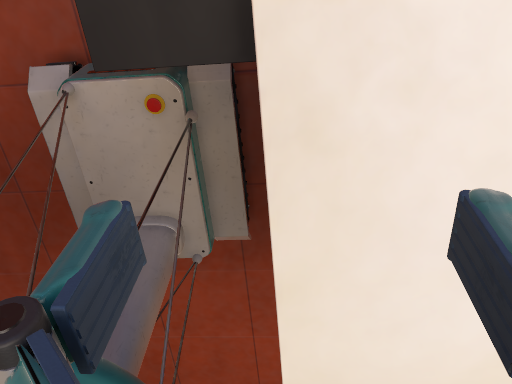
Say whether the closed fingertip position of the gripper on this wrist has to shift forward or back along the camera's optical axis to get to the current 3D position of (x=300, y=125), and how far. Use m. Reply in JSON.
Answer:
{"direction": "forward", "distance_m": 0.246}

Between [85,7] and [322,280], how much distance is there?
1.655ft

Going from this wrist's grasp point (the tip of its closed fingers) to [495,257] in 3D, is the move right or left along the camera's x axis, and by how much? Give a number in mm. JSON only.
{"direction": "right", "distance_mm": 45}

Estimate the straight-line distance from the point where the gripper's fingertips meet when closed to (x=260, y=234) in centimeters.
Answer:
131.8

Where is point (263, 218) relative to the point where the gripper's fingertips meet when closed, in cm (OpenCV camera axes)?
(1.4, 7.5, 127.6)

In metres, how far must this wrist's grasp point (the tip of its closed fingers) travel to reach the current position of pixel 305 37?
0.246

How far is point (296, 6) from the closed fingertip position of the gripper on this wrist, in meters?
0.247

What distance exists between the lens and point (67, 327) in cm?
10.0

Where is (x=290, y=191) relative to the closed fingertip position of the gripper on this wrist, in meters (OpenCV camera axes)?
(0.022, -0.011, 0.283)

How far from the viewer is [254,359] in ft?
5.891

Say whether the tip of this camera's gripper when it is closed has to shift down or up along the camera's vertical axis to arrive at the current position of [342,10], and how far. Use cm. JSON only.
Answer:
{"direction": "up", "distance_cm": 14.7}

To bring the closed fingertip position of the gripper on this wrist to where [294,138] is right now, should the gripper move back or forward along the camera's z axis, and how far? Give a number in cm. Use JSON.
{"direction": "forward", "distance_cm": 25.3}

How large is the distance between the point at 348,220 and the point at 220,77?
680 mm

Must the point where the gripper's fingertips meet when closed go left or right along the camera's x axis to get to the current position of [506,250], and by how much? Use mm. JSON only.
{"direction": "right", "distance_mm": 47}

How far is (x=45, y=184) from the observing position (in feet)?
4.586

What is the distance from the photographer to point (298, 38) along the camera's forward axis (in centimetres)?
34.2

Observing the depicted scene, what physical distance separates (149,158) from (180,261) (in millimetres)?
569

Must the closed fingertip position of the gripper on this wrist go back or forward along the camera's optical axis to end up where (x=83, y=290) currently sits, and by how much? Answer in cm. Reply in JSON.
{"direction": "back", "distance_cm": 3.1}

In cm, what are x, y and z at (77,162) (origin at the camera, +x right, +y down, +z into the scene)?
(-47.5, -7.8, 116.4)

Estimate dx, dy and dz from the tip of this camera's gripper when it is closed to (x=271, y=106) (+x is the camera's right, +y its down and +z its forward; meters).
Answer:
(0.003, -0.084, 0.238)
